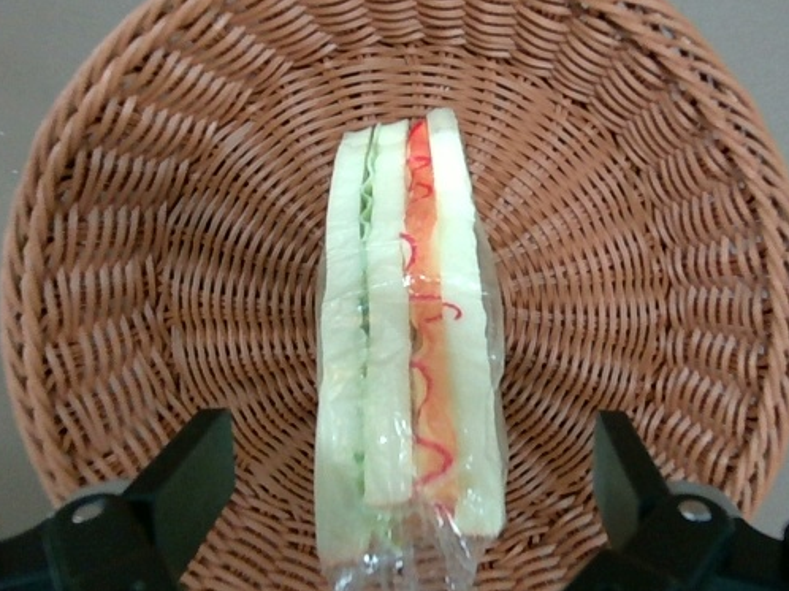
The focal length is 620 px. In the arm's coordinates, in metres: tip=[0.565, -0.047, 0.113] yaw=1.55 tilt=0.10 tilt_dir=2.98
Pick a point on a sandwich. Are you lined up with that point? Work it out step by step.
Sandwich: pixel (409, 360)
Going straight down, the gripper lands at: (418, 420)
Offset right in the image ≈ -0.002 m
Offset up in the image ≈ 0.015 m
Image right, in the arm's axes = (cos(yaw), sin(yaw)) = (cos(1.55), sin(1.55)) = (0.021, 1.000)
Image up, in the arm's axes = (-sin(yaw), cos(yaw)) = (-1.000, 0.021)
Move = offset right × image right + offset up × image up = -0.002 × (0.021, 1.000) + 0.015 × (-1.000, 0.021) = (-0.015, -0.002) m
Target = tip + move = (0.565, -0.047) + (-0.015, -0.002) = (0.550, -0.049) m
Length of the move = √((-0.015)² + (-0.002)²) = 0.015 m
Lined up (within 0.02 m)? 0.015 < 0.02, so yes
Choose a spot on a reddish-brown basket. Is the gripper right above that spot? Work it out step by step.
Reddish-brown basket: pixel (144, 152)
Going straight down, the gripper lands at: (418, 420)
Offset right in the image ≈ -0.110 m
Offset up in the image ≈ 0.077 m
Image right, in the arm's axes = (cos(yaw), sin(yaw)) = (cos(1.55), sin(1.55)) = (0.021, 1.000)
Image up, in the arm's axes = (-sin(yaw), cos(yaw)) = (-1.000, 0.021)
Move = offset right × image right + offset up × image up = -0.110 × (0.021, 1.000) + 0.077 × (-1.000, 0.021) = (-0.079, -0.108) m
Target = tip + move = (0.565, -0.047) + (-0.079, -0.108) = (0.486, -0.155) m
Length of the move = √((-0.079)² + (-0.108)²) = 0.134 m
Lined up (within 0.02 m)? 0.134 ≥ 0.02, so no
